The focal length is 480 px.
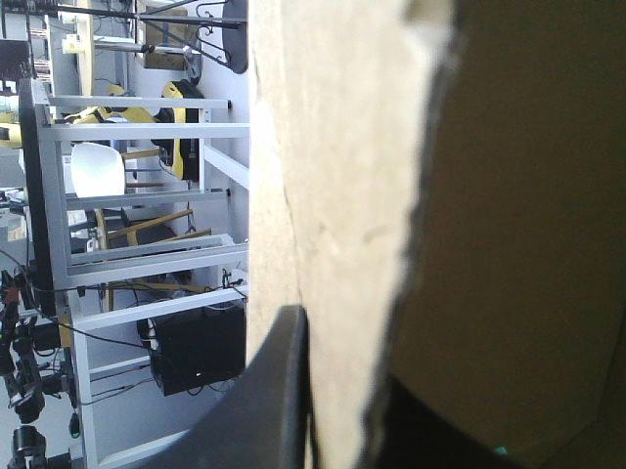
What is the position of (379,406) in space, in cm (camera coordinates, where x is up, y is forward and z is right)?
(-2.9, 7.2, 1.0)

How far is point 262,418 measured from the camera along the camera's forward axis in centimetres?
7.0

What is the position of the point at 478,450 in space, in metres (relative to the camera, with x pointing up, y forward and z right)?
(-0.030, 0.060, 0.021)

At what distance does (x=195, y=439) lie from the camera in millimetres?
65

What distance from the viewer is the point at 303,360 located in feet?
0.30

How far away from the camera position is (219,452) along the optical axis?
61 mm

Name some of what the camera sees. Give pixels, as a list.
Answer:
- board [343, 195]

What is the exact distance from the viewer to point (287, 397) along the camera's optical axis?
0.251 feet

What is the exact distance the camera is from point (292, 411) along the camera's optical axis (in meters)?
0.07

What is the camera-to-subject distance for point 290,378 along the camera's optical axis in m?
0.08

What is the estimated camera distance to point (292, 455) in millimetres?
62
